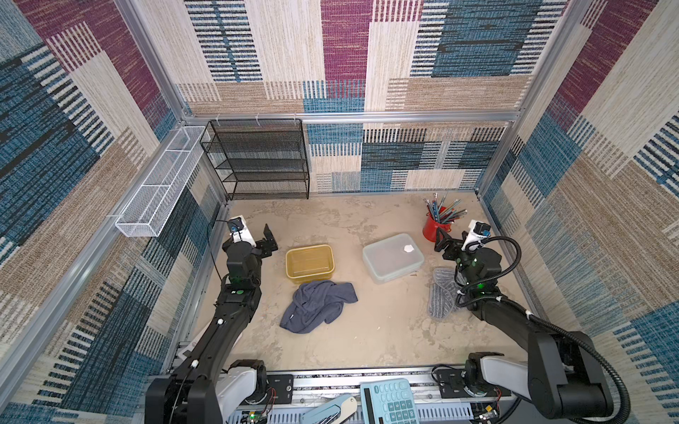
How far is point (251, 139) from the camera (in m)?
1.045
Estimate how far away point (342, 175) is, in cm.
119.8
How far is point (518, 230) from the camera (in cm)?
102.2
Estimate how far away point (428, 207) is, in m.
0.986
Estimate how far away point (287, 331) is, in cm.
83.4
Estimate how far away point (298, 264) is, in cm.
101.2
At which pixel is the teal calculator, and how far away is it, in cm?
(381, 399), 71.5 cm
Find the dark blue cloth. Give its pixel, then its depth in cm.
(312, 303), 86.1 cm
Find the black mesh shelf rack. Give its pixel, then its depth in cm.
(249, 158), 111.3 cm
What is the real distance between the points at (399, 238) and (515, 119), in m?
0.596
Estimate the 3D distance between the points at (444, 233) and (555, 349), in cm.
39.4
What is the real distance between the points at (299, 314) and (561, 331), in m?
0.667
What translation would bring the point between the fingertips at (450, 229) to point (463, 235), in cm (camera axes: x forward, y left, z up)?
0.6, -4.5, -2.0
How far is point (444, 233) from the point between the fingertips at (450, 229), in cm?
8.4
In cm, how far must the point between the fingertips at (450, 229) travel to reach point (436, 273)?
17.2
